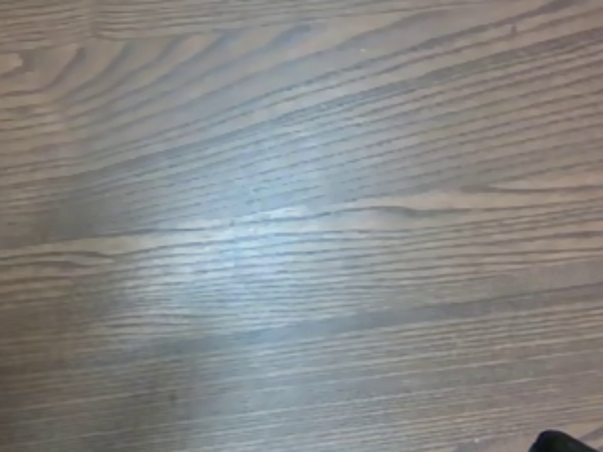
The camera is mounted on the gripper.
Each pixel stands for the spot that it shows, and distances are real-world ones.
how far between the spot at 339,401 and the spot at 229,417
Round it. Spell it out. seven centimetres
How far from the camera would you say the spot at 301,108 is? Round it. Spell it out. forty-one centimetres
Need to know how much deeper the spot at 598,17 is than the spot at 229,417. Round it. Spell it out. eight centimetres
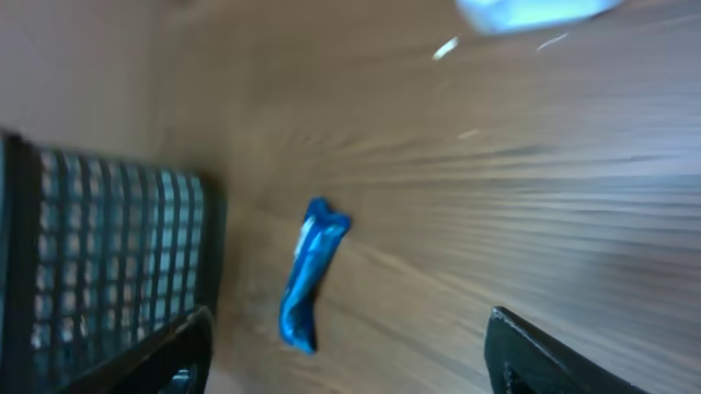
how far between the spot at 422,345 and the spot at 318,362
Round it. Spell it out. sixteen centimetres
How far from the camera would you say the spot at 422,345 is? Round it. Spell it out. thirty-three centimetres
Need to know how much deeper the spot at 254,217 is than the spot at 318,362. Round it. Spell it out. ten centimetres
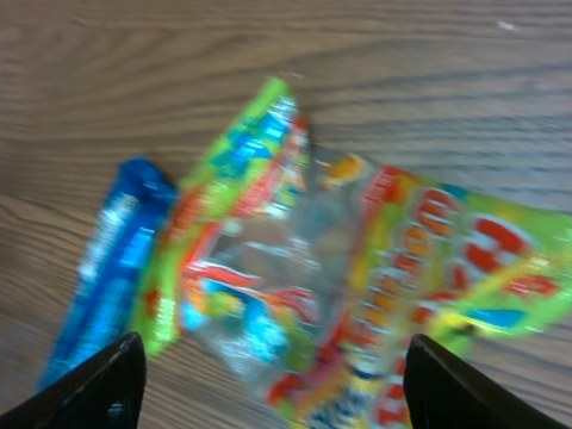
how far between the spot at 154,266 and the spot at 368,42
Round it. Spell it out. fifteen centimetres
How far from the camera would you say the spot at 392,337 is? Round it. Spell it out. seventeen centimetres
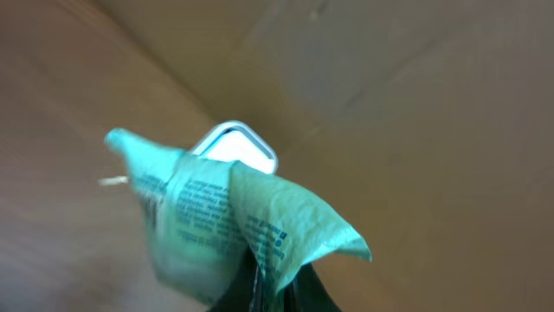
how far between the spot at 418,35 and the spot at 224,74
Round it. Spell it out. twenty-four centimetres
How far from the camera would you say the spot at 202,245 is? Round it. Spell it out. ten centimetres
